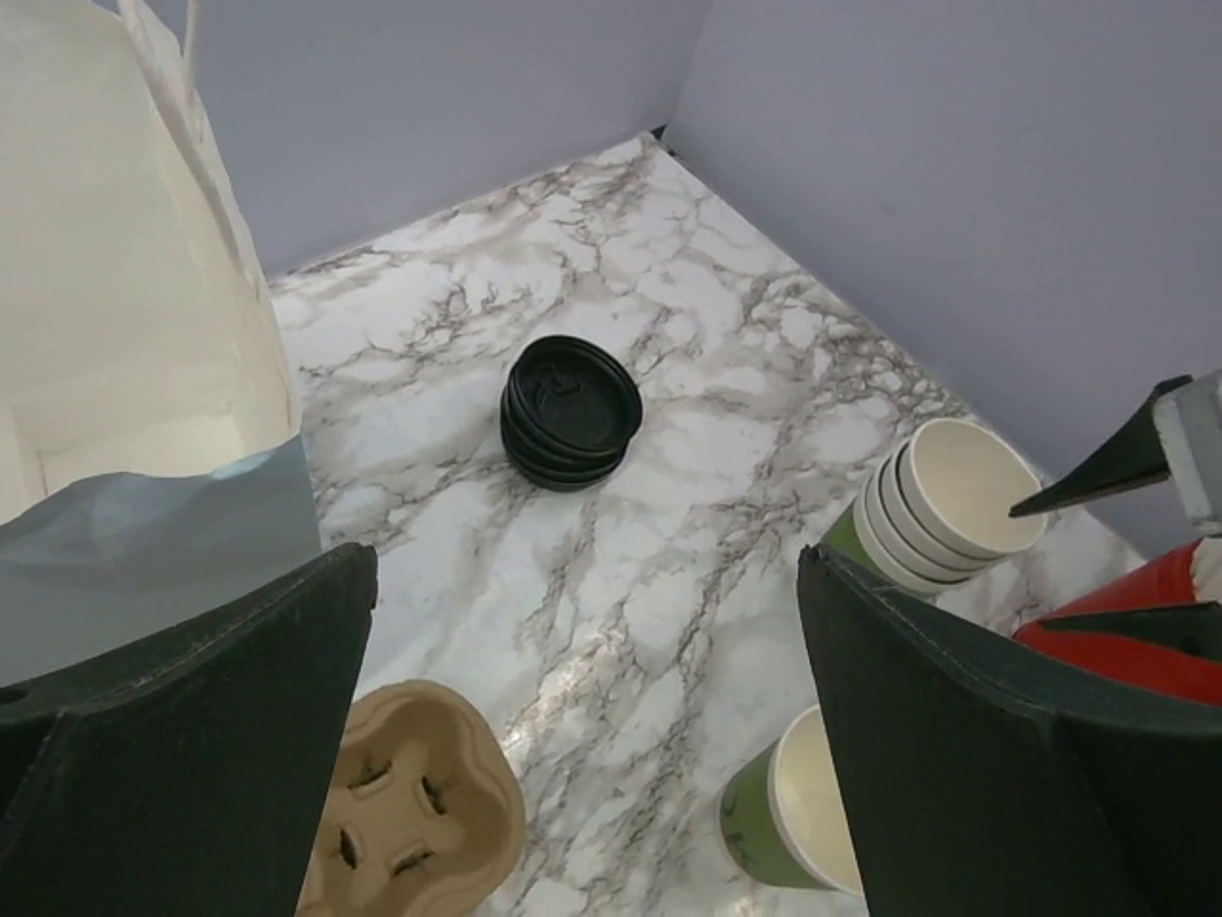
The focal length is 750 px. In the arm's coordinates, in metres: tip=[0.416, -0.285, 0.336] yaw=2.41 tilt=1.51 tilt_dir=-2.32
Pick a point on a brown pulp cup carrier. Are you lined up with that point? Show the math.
Brown pulp cup carrier: at (422, 831)
Where the gripper would land if it went straight down: (451, 829)
Gap right in the image ≈ -0.014 m
Gap up in the image ≈ -0.001 m
Image right, in the arm's axes = (cos(yaw), sin(yaw)) = (cos(2.41), sin(2.41)) = (-0.744, 0.668)
Image up, in the arm's axes = (-sin(yaw), cos(yaw)) = (-0.668, -0.744)
Move = gap right × image right + gap up × image up = -0.014 × (-0.744, 0.668) + (-0.001) × (-0.668, -0.744) = (0.011, -0.009) m
New position = tip + move = (0.416, -0.285) + (0.011, -0.009) = (0.427, -0.294) m
Distance to move = √(0.011² + (-0.009)²) = 0.014 m
Lined up (within 0.02 m)? 0.014 < 0.02, so yes
